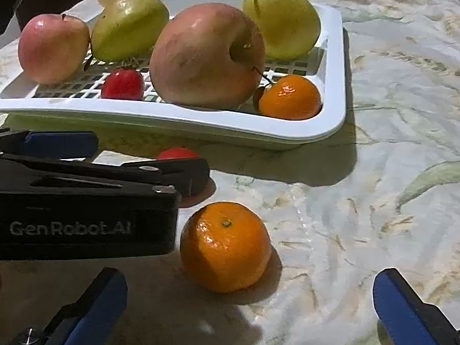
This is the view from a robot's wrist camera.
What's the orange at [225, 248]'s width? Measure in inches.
approximately 1.5 inches

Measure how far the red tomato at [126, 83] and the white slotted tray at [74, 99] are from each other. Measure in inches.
approximately 1.6 inches

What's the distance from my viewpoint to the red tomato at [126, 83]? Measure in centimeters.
approximately 20.5 centimeters

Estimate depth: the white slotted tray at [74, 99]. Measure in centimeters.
approximately 19.7 centimeters

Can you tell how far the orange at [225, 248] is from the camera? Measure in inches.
approximately 5.0 inches

